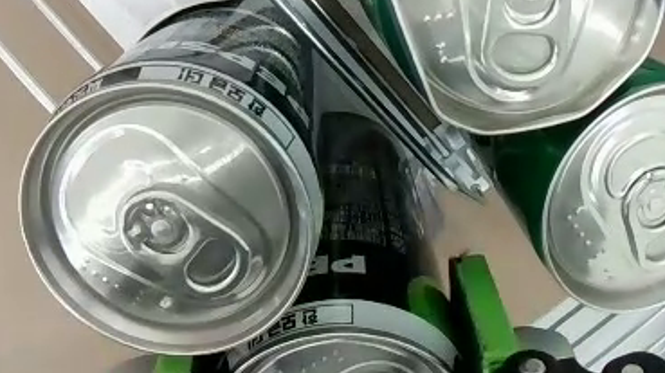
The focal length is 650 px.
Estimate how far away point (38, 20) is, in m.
0.238
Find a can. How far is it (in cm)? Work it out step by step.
Position in the image: (172, 195)
Endpoints: (101, 70), (288, 305)
Size in the image = √((288 − 101)² + (305 − 70)²) = 300 px
True size ≈ 5.3 cm
Depth = focal length × true size ÷ size in the image = 650 × 5.3 ÷ 300 = 11.5 cm
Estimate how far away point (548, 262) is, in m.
0.121
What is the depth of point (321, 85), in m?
0.245
